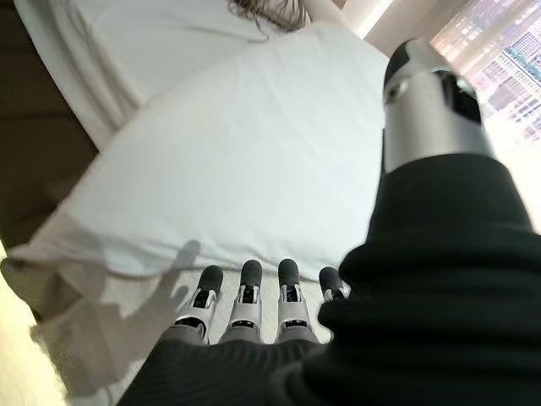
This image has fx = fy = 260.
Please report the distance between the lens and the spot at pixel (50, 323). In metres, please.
0.292 metres.
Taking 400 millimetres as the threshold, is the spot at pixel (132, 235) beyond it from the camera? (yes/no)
No.
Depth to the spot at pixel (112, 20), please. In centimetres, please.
46.0 centimetres.
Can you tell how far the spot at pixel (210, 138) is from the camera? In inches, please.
12.8 inches.
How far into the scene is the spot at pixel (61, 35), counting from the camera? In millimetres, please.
468 millimetres.
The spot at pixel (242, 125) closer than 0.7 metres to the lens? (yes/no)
Yes.
